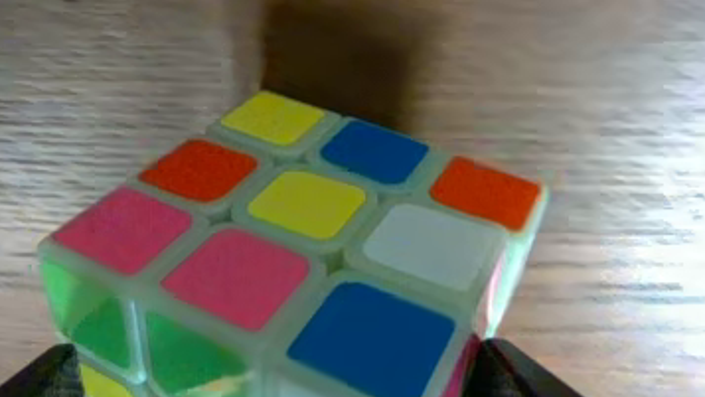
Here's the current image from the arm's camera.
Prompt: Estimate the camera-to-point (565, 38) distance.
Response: 118 millimeters

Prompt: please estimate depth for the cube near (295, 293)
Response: 81 millimeters

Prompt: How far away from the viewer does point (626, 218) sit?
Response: 141 millimeters

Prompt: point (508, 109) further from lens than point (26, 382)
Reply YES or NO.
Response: YES

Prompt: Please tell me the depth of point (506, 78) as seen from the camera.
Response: 123 millimeters

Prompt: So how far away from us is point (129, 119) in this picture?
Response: 129 millimeters

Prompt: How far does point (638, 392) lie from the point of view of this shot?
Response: 175 millimeters

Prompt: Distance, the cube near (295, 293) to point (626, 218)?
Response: 89 millimeters

